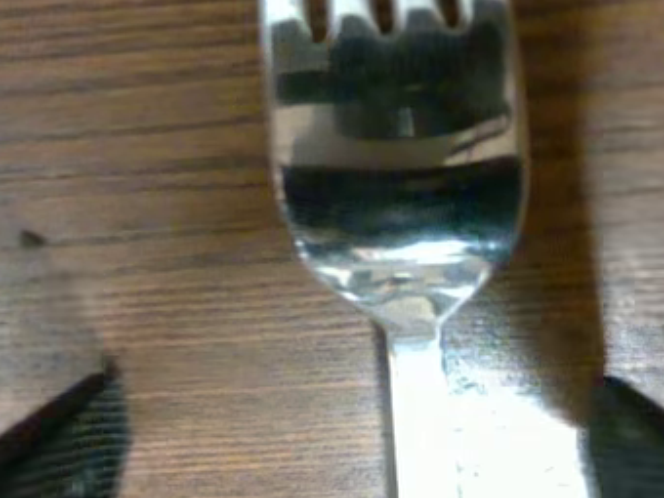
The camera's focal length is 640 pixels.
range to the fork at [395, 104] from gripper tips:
5.2 centimetres.
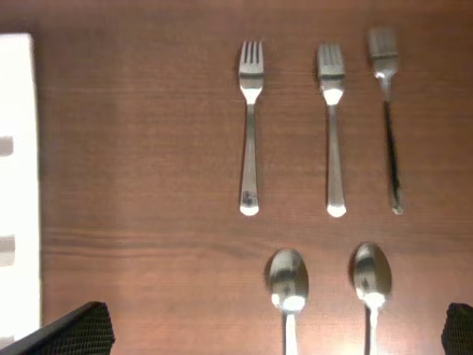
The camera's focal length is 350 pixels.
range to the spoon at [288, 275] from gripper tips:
28.6 centimetres.
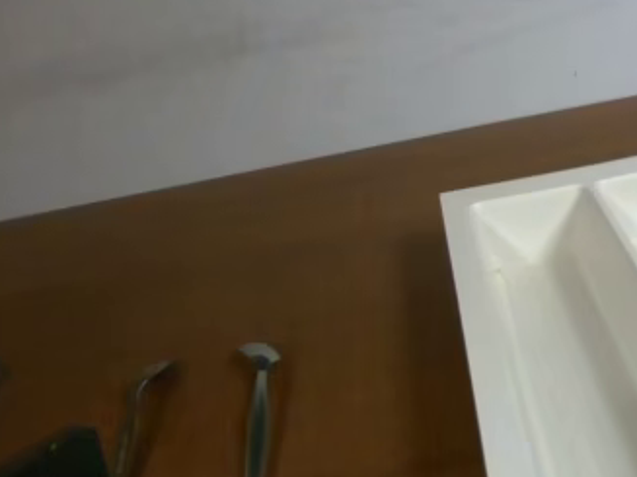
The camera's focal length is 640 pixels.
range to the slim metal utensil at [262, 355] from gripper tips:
31.0 centimetres.
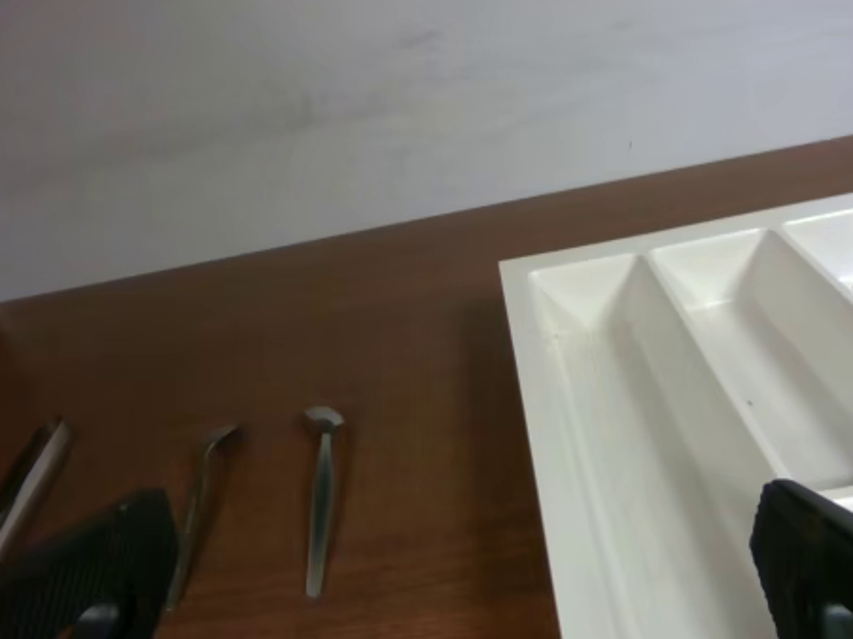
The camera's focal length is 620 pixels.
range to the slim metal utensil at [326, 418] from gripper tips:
31.0 centimetres.
